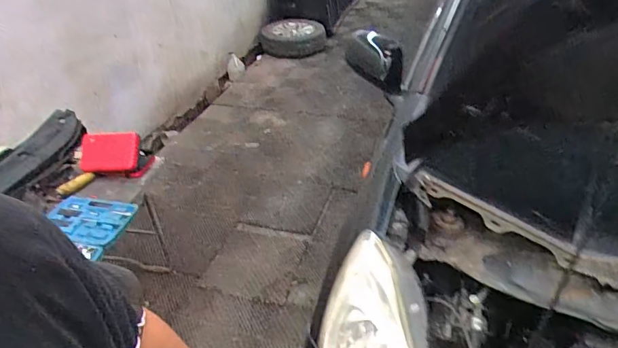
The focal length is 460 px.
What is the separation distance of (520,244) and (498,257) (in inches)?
2.68

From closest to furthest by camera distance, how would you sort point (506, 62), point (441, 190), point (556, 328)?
point (506, 62) < point (556, 328) < point (441, 190)

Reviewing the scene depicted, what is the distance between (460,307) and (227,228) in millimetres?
1578

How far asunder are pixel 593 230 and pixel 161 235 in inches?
67.05

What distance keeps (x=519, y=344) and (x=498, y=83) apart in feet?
1.85

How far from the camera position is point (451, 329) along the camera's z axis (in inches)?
38.91

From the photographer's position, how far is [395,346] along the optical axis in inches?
37.73

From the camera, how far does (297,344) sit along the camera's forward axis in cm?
177.0

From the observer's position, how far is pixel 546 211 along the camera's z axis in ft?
3.29

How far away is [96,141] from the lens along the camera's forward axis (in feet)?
5.60

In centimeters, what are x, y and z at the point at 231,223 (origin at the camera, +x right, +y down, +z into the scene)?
(-41.3, 26.2, 243.1)

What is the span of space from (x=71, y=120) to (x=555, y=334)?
201.0cm

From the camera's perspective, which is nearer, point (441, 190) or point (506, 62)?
point (506, 62)

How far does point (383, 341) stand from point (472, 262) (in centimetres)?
27.1

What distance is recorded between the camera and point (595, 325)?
33.67 inches

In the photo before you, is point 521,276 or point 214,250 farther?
point 214,250

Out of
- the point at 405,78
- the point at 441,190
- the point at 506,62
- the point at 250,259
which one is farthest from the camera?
the point at 250,259

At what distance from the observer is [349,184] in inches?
99.55

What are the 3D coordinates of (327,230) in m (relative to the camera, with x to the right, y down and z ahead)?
(0.095, 0.285, 2.326)

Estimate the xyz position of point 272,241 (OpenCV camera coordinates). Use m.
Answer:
(-0.180, 0.335, 2.269)

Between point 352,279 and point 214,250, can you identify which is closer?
point 352,279

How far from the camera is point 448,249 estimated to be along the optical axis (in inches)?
41.63

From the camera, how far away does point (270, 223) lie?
239.7 centimetres
